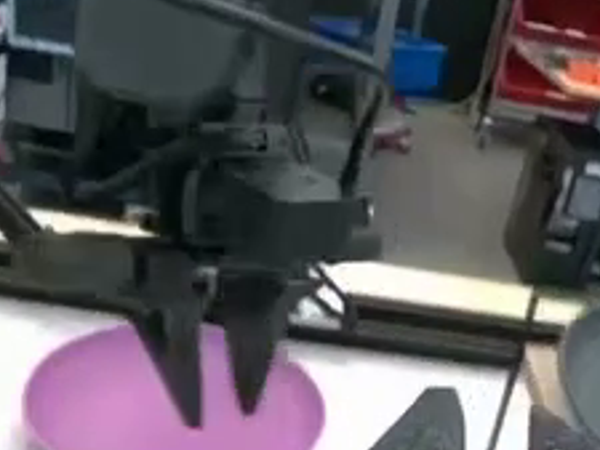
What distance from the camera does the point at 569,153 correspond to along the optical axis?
2826 millimetres

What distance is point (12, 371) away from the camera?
24.32 inches

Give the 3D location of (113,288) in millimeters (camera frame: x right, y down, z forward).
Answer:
(-84, 30, 407)

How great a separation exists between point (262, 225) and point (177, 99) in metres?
0.067

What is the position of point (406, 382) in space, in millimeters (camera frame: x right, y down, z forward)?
(85, 123, 666)

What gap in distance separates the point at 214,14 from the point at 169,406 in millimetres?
345

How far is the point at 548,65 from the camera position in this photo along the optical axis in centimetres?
308.9

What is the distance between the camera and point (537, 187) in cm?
300.5

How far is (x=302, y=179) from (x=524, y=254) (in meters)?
2.764

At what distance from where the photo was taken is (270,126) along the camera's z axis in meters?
0.393

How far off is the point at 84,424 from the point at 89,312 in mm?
150

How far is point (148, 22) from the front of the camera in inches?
12.94

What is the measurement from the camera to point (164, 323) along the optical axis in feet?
1.355

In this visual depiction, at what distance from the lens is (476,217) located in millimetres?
3368

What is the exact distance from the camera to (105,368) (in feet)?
2.002

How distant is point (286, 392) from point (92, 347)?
0.456 ft

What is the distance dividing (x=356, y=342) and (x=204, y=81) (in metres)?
0.412

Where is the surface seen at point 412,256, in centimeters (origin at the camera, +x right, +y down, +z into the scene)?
(39.4, 11.2, 295.8)
